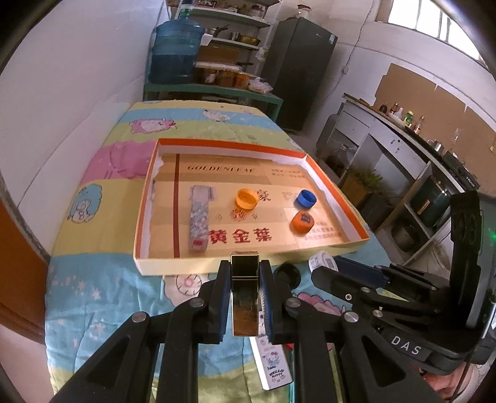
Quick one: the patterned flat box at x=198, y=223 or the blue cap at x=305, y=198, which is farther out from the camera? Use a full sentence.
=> Looking at the blue cap at x=305, y=198 and the patterned flat box at x=198, y=223, the one further back is the blue cap.
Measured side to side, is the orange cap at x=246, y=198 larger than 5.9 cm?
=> No
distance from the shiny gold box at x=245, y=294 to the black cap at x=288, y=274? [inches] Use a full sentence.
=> The distance separating the shiny gold box at x=245, y=294 and the black cap at x=288, y=274 is roughly 4 in.
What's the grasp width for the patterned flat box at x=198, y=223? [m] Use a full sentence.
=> For the patterned flat box at x=198, y=223, the width is 0.02 m.
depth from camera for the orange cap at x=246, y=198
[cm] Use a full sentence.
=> Along the camera's viewing axis, the orange cap at x=246, y=198 is 26 cm out.
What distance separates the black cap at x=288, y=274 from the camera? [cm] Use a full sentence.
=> Along the camera's viewing axis, the black cap at x=288, y=274 is 19 cm out.
